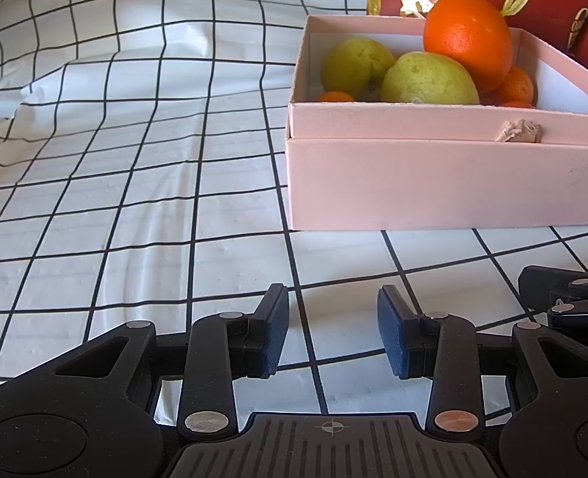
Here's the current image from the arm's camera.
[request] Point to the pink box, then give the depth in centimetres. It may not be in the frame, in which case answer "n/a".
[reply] (460,185), 19.0 cm
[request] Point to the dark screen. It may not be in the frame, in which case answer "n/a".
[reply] n/a
